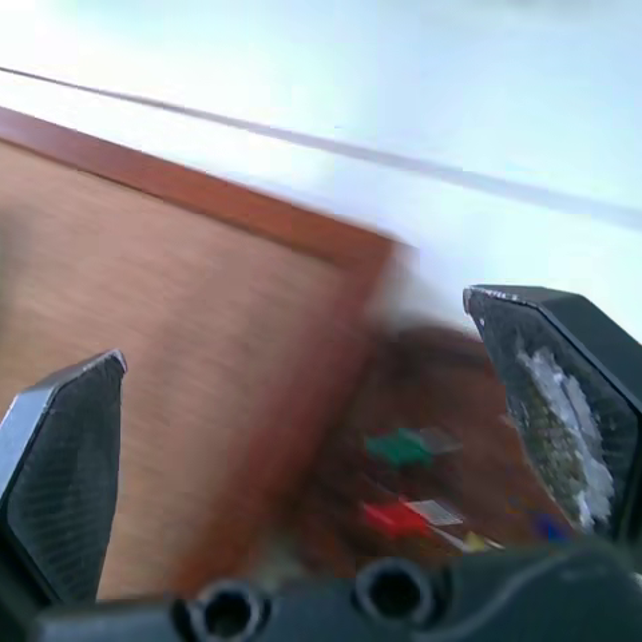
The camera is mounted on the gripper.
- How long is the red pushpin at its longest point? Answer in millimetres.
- It's about 15 mm long.
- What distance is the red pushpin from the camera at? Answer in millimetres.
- The depth is 141 mm.
